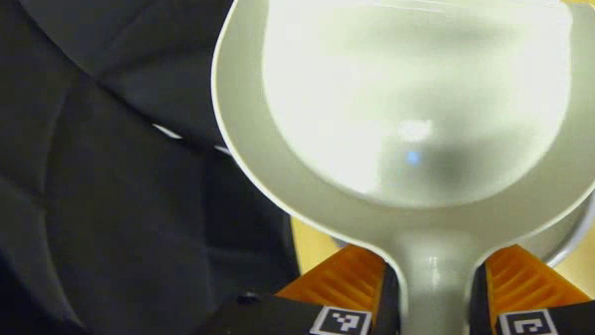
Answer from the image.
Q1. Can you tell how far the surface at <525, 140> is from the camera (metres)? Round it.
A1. From where the picture was taken, the surface at <525, 140> is about 0.12 m away.

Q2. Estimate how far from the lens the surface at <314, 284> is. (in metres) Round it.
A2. The distance from the camera to the surface at <314, 284> is 0.10 m.

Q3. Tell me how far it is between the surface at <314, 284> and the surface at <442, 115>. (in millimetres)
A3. A straight line from the surface at <314, 284> to the surface at <442, 115> would be 105 mm long.

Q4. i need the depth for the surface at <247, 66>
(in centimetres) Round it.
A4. The depth of the surface at <247, 66> is 15 cm.

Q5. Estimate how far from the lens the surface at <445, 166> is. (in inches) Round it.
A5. The surface at <445, 166> sits 5 in from the camera.

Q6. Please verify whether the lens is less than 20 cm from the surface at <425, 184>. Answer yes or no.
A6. yes

